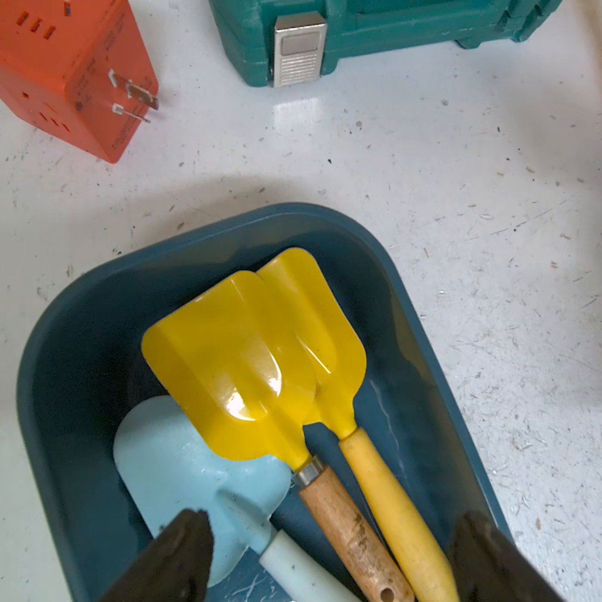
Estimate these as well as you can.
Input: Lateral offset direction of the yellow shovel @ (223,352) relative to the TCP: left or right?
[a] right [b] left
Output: [b]
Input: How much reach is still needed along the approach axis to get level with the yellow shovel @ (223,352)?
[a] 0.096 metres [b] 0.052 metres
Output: [a]
